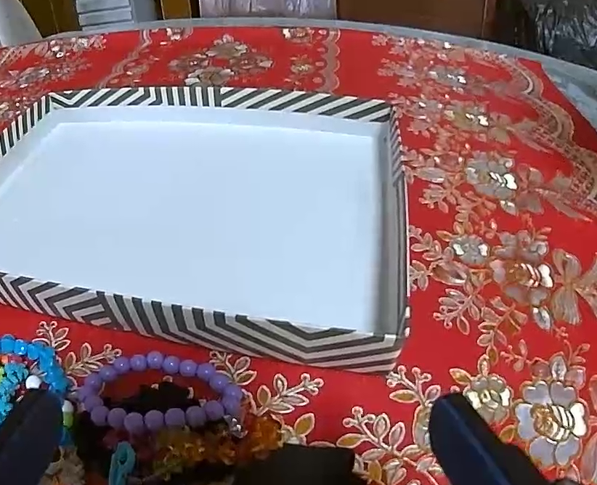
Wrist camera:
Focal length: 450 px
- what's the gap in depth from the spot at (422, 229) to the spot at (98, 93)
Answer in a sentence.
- I'd say 3.0 in.
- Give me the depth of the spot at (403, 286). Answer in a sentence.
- I'd estimate 8.5 in.
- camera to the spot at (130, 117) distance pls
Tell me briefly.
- Roughly 15.2 in from the viewpoint.
